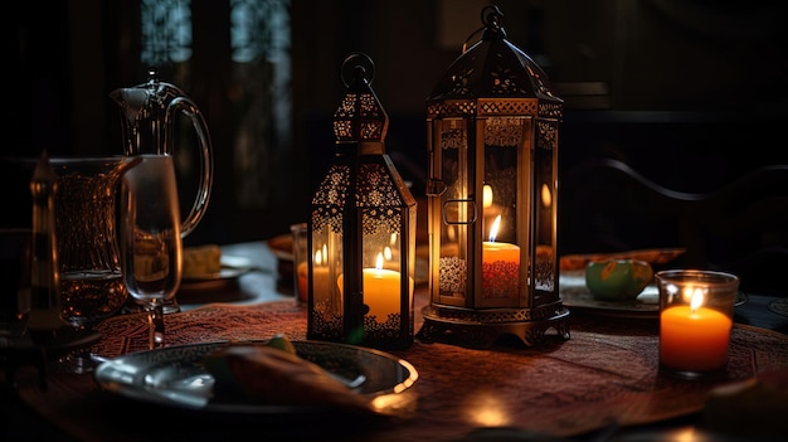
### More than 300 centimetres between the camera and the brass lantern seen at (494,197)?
nope

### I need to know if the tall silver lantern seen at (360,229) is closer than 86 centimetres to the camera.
nope

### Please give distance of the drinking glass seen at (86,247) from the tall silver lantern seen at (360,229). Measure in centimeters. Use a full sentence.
The drinking glass seen at (86,247) and the tall silver lantern seen at (360,229) sit about 25 centimetres from each other.

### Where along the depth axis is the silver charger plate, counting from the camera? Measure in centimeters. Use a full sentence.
The camera sees the silver charger plate at a depth of 105 centimetres.

